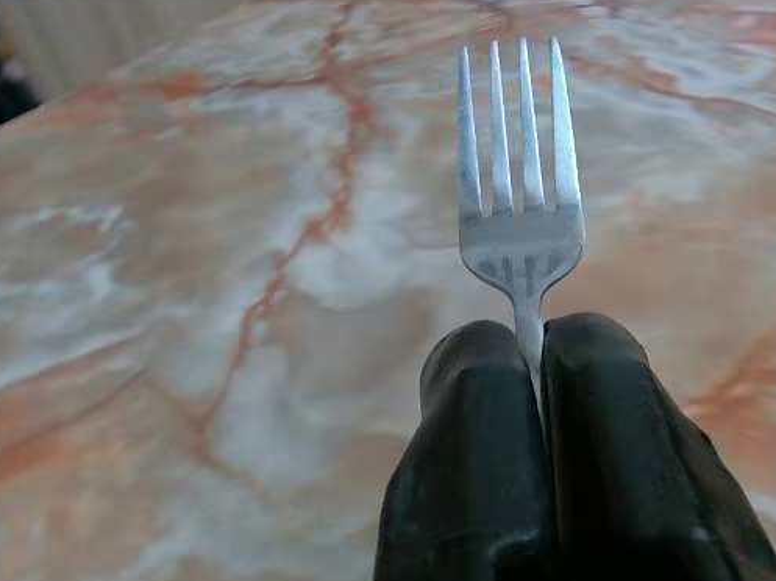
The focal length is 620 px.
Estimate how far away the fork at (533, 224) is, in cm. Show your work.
Actual size ≈ 2.4 cm
Edge pixels: (459, 225), (582, 224)
Apparent size = √((582 - 459)² + (225 - 224)²) = 123 px
Distance from the camera = focal length · actual size / apparent size = 620 · 2.4 / 123 = 12.1 cm
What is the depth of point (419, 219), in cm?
28.2
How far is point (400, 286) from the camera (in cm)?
24.6
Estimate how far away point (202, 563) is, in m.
0.166
